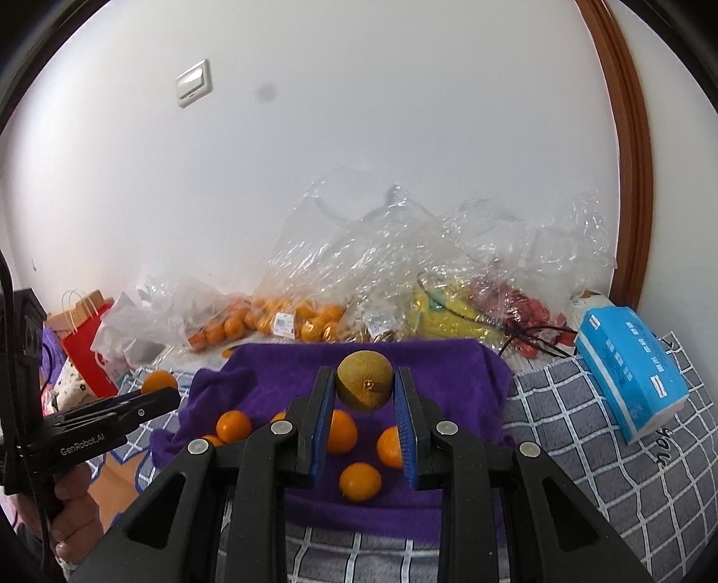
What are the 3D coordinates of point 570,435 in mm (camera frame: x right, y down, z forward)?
(200, 127, 191)

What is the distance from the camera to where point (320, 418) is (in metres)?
0.084

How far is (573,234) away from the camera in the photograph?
0.314 m

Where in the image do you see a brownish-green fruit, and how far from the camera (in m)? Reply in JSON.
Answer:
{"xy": [364, 386], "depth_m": 0.110}

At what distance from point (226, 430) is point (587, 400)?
15.25 inches

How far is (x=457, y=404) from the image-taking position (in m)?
0.265

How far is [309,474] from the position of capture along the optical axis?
0.205 feet

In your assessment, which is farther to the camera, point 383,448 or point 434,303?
point 434,303

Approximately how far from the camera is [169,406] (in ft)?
0.516

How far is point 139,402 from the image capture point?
0.134 m

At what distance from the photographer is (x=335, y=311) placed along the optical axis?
0.431 metres

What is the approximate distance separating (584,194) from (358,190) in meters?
0.403

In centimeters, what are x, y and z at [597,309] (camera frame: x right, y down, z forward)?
(26.9, 0.5, 23.6)

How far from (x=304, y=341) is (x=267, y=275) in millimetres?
130

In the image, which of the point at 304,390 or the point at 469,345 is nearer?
the point at 469,345

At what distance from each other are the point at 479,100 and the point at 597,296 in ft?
1.311

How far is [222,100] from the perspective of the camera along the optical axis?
0.350 m

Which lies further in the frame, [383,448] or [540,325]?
[540,325]
